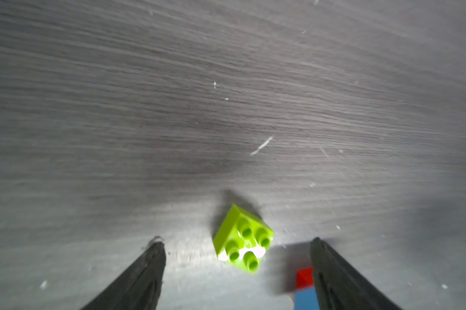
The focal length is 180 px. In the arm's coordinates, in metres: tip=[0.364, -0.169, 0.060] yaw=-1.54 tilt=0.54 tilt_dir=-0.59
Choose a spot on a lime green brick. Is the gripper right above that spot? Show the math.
Lime green brick: pixel (242, 238)
Going straight down, the gripper lands at: (221, 228)
Offset right in the image ≈ 0.012 m
Offset up in the image ≈ -0.004 m
Image right, in the arm's axes = (cos(yaw), sin(yaw)) = (cos(-1.54), sin(-1.54)) = (0.031, -1.000)
Image up, in the arm's axes = (-sin(yaw), cos(yaw)) = (1.000, 0.031)
Move = offset right × image right + offset up × image up = 0.012 × (0.031, -1.000) + (-0.004) × (1.000, 0.031) = (-0.004, -0.012) m
New position = tip + move = (0.364, -0.169) + (-0.004, -0.012) = (0.360, -0.181) m
Length of the move = √((-0.004)² + (-0.012)²) = 0.013 m
Lined up (within 0.02 m)? 0.013 < 0.02, so yes
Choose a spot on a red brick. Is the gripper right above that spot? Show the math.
Red brick: pixel (304, 277)
Going straight down, the gripper lands at: (221, 228)
Offset right in the image ≈ 0.075 m
Offset up in the image ≈ -0.055 m
Image right, in the arm's axes = (cos(yaw), sin(yaw)) = (cos(-1.54), sin(-1.54)) = (0.031, -1.000)
Image up, in the arm's axes = (-sin(yaw), cos(yaw)) = (1.000, 0.031)
Move = offset right × image right + offset up × image up = 0.075 × (0.031, -1.000) + (-0.055) × (1.000, 0.031) = (-0.053, -0.077) m
New position = tip + move = (0.364, -0.169) + (-0.053, -0.077) = (0.311, -0.246) m
Length of the move = √((-0.053)² + (-0.077)²) = 0.093 m
Lined up (within 0.02 m)? 0.093 ≥ 0.02, so no
